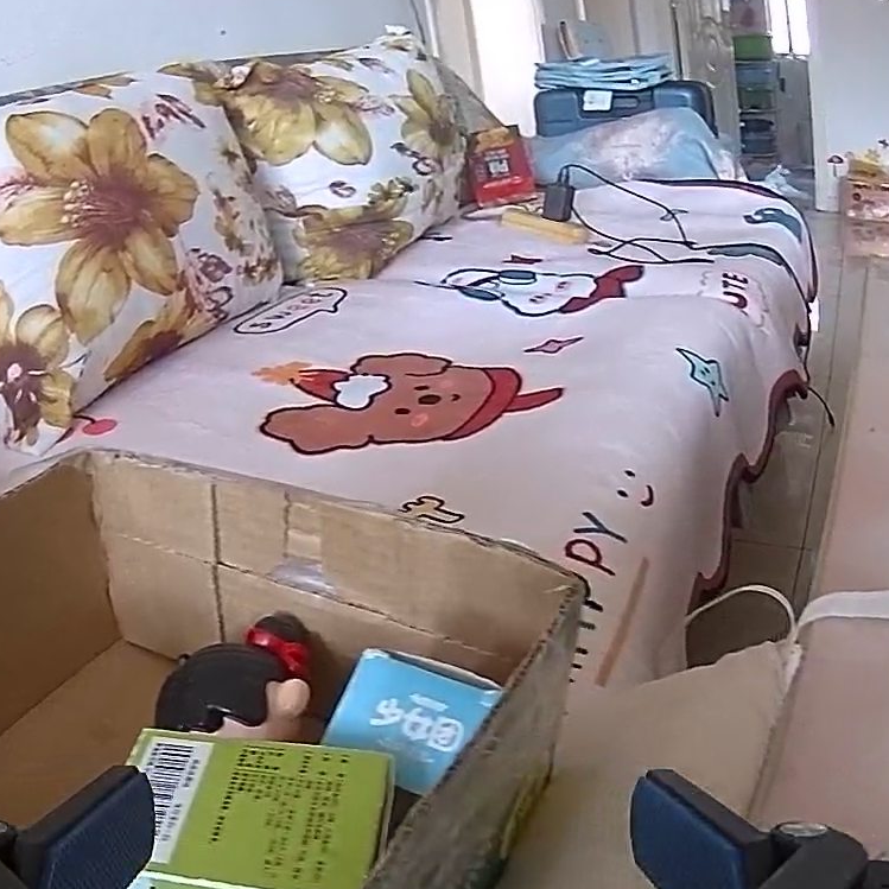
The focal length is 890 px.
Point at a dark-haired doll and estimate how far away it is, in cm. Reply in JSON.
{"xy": [251, 686], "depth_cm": 27.2}
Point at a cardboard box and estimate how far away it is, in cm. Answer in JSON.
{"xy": [6, 654], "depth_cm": 30.9}
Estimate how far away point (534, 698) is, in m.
0.215
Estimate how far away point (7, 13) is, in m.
0.918
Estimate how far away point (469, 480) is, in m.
0.638
